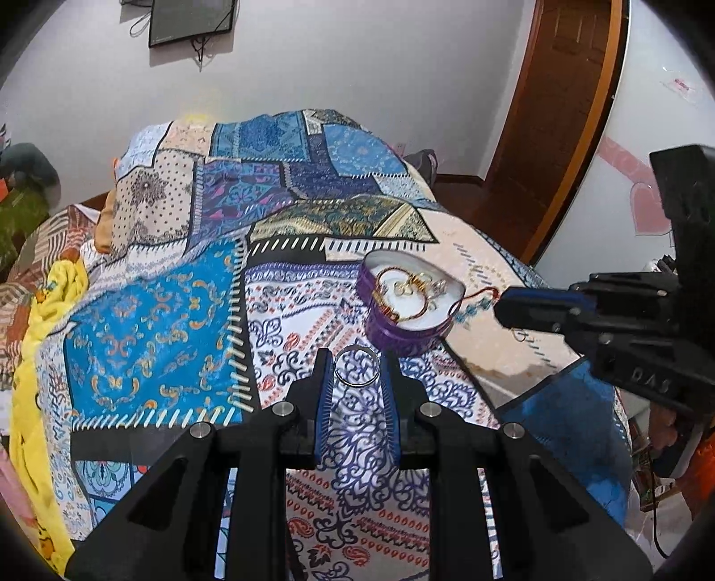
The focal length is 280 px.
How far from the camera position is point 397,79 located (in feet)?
4.024

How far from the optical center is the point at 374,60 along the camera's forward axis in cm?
109.9

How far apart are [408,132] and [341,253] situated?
63.25 inches

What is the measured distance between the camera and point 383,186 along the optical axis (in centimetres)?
60.4

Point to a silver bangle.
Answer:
(358,368)

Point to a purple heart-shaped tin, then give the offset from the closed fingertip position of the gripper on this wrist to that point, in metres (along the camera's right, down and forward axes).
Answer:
(405, 329), offset (0.034, -0.005, 0.066)

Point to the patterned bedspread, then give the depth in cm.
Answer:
(179, 313), 21.2 cm

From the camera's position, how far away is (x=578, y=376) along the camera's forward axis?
0.205 meters

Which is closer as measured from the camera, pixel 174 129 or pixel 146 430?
pixel 146 430

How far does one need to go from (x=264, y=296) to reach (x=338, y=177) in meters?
0.458

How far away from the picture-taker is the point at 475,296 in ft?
0.946

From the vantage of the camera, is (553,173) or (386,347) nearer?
(386,347)

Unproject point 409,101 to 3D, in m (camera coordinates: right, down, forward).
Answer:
(0.306, -1.125, 1.363)

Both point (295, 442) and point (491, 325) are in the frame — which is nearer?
point (295, 442)

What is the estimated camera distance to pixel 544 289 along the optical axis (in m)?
0.130

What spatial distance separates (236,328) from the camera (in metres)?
0.204

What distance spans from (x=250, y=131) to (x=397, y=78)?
1.122 metres

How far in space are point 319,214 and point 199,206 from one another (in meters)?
0.297

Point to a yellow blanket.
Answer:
(25, 406)

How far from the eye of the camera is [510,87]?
139.5 cm

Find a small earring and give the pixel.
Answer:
(519, 334)

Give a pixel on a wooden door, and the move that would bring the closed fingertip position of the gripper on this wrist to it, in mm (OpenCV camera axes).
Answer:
(559, 112), offset (1298, -1170, 1005)

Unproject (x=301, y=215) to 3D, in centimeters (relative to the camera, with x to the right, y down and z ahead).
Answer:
(-6.6, -8.5, 31.0)
